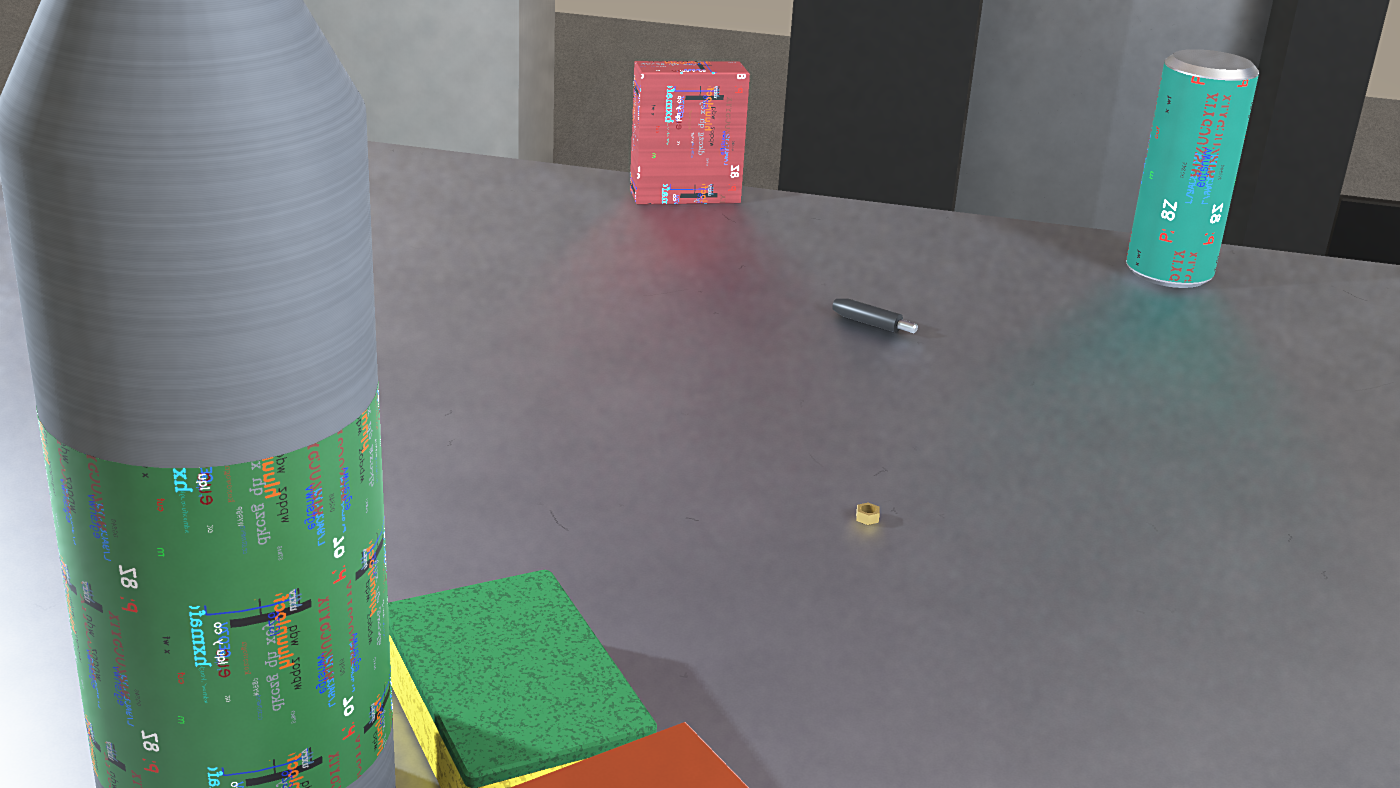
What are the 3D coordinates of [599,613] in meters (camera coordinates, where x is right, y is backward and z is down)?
(-0.039, -0.601, 0.085)

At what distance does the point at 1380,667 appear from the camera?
59.8cm

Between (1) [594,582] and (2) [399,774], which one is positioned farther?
(1) [594,582]

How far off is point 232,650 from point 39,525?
27.3cm

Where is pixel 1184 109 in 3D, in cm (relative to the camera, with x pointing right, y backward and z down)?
(27.8, -88.9, -16.3)

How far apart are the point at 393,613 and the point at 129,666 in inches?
5.57

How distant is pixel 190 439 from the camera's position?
37.6 centimetres

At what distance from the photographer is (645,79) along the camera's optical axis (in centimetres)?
97.6

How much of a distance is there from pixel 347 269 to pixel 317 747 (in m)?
0.139

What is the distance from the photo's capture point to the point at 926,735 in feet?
1.792

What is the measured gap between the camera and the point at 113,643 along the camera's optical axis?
40.9 cm

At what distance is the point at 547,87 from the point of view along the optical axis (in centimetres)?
372.9

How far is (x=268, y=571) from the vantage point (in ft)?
1.312

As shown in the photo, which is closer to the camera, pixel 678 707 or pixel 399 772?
pixel 399 772

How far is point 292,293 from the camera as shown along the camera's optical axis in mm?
373

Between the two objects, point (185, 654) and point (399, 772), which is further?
point (399, 772)

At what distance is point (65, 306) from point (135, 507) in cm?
5.4
